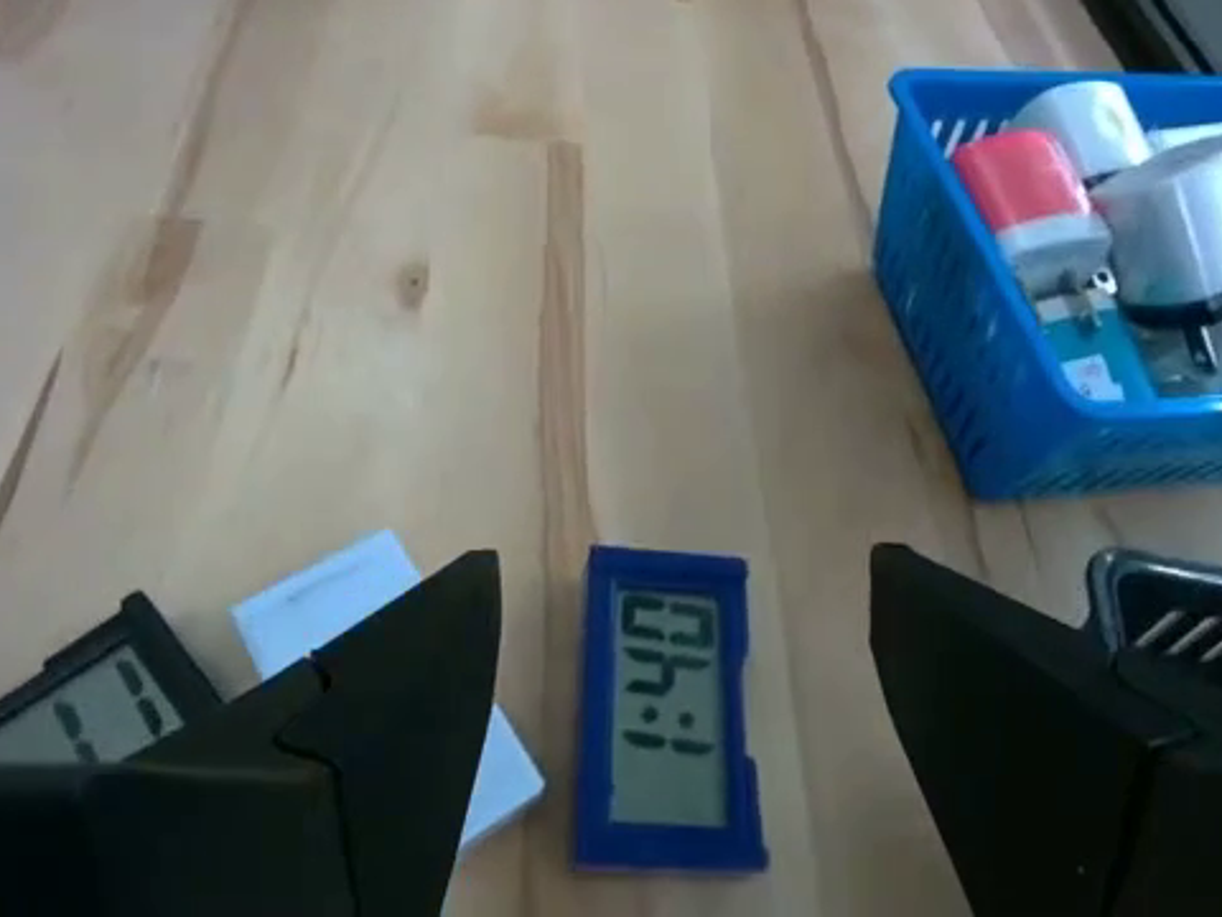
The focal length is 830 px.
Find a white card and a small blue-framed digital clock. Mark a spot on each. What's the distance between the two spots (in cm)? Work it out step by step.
White card: pixel (327, 602), depth ≈ 16.2 cm
Small blue-framed digital clock: pixel (668, 706), depth ≈ 16.3 cm
Difference in the image plane ≈ 7.0 cm
Depth difference = 16.3 − 16.2 = 0.1 cm
Total distance = √(difference in the image plane² + depth difference²) = √(7.0² + 0.1²) = 7.0 cm
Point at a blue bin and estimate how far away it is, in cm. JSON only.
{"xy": [1139, 281], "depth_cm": 18.6}
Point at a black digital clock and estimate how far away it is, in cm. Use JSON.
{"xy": [82, 701], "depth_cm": 15.1}
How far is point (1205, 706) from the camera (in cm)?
6.4
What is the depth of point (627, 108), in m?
0.287
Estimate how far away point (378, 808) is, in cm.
6.7
